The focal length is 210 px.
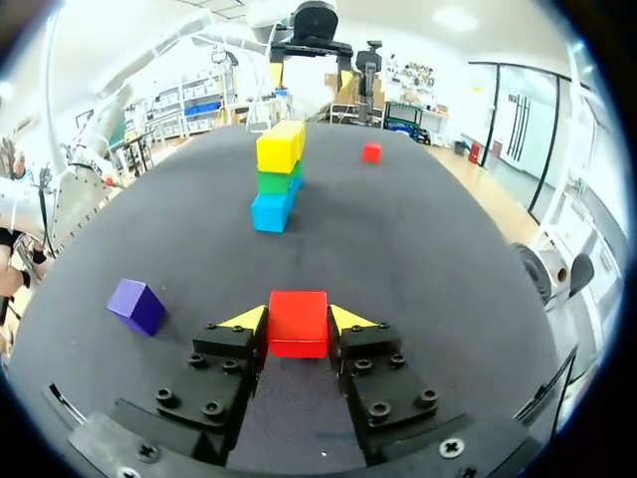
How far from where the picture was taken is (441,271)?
163mm

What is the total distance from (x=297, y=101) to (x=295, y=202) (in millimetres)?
4211

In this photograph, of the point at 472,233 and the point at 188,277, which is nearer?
the point at 188,277

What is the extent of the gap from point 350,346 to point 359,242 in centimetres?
13.9

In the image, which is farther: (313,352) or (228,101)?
(228,101)

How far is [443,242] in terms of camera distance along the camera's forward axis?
19.4 cm

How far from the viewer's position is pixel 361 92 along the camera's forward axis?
6.689 ft

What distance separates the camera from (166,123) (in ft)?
12.616

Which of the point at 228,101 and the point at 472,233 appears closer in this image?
the point at 472,233

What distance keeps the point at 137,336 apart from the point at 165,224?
14.4 centimetres

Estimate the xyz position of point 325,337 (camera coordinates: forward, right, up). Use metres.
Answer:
(0.090, 0.010, -0.049)

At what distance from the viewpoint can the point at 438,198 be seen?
26.9 centimetres

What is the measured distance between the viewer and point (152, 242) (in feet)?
0.623

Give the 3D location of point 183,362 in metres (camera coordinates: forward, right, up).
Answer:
(0.101, -0.079, -0.086)

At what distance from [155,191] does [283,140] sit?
0.861 feet

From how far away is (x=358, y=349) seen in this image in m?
0.065

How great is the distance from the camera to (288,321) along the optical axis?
0.093 meters
